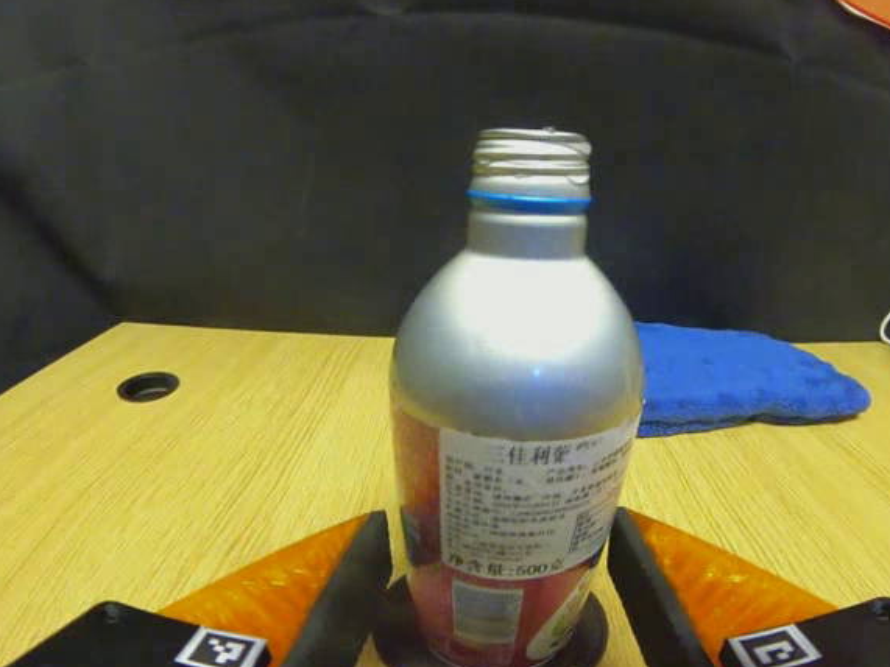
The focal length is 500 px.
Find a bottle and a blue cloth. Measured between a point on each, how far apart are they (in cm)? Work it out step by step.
Bottle: pixel (521, 346), depth: about 9.0 cm
Blue cloth: pixel (728, 377), depth: about 33.1 cm
Gap in the image plane: about 17.4 cm
Depth gap = 33.1 - 9.0 = 24.1 cm
Total distance = sqrt(gap in the image plane^2 + depth gap^2) = sqrt(17.4^2 + 24.1^2) = 29.7 cm
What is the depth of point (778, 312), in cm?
42.9
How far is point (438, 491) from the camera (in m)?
0.101
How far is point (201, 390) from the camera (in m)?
0.325
